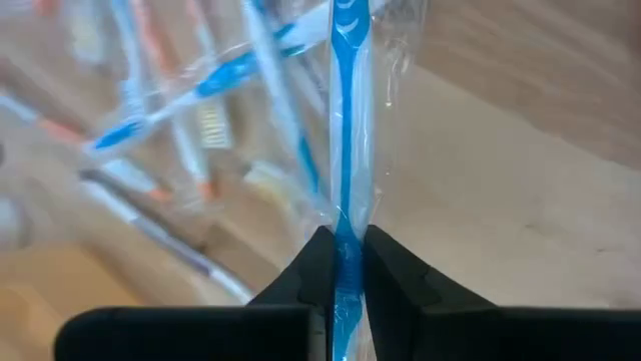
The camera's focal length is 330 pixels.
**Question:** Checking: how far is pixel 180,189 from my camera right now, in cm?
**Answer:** approx. 19.9 centimetres

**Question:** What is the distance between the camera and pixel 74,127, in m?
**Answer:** approx. 0.221 metres

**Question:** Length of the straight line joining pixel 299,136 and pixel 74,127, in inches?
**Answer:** approx. 6.6 inches

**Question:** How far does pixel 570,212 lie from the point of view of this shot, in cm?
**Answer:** approx. 13.6 centimetres

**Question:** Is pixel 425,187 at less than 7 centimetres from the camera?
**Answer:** no

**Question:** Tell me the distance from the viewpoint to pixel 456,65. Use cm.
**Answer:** approx. 14.1 centimetres

